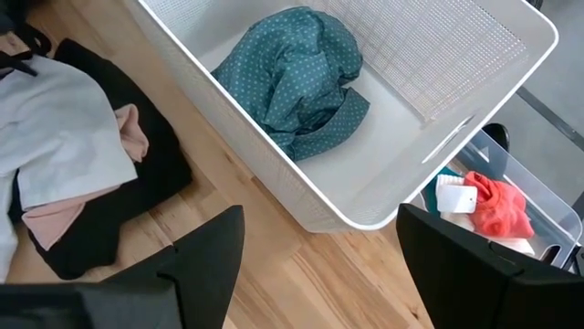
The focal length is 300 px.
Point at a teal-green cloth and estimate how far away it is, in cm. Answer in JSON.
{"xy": [295, 58], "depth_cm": 34.6}
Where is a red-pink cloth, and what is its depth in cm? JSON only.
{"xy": [499, 218], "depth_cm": 37.2}
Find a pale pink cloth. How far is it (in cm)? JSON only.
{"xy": [49, 218], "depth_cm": 32.5}
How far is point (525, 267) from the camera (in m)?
0.061
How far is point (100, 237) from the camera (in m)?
0.352
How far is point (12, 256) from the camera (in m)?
0.357
